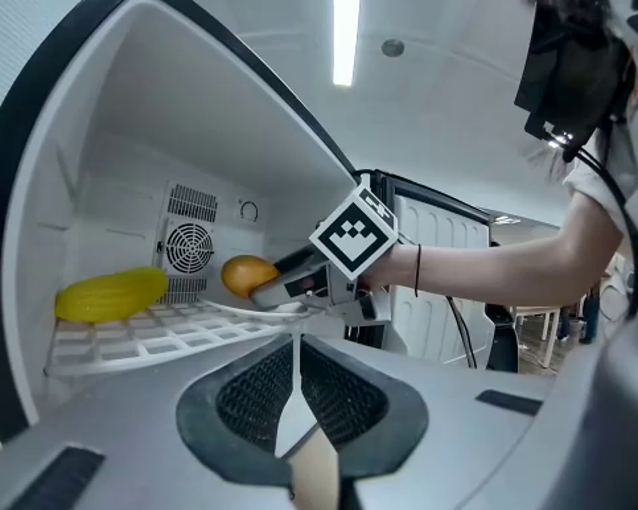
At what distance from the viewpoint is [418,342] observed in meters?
0.367

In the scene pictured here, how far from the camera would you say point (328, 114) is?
2.582m

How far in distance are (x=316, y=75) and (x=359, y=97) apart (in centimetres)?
73.2

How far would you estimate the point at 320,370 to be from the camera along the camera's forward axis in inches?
3.62

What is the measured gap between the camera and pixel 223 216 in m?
0.334

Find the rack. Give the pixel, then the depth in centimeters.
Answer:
[134, 337], 12.6 centimeters

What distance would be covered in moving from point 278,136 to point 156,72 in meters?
0.141

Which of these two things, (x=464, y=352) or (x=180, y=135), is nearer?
(x=180, y=135)

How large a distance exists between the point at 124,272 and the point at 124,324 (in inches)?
2.58

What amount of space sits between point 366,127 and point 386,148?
43.5 cm

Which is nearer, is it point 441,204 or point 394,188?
point 394,188

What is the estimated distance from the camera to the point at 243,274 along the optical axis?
243mm

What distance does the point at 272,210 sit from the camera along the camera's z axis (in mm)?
417

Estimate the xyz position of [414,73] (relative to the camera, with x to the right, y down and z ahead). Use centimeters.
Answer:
(130.8, -227.6, 186.8)

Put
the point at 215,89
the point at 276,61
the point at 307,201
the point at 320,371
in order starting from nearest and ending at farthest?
the point at 320,371
the point at 215,89
the point at 307,201
the point at 276,61

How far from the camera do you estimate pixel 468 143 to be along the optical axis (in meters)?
2.534

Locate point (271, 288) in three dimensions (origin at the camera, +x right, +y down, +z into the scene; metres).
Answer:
(-0.057, 0.041, 0.235)

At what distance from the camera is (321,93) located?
235.2 cm
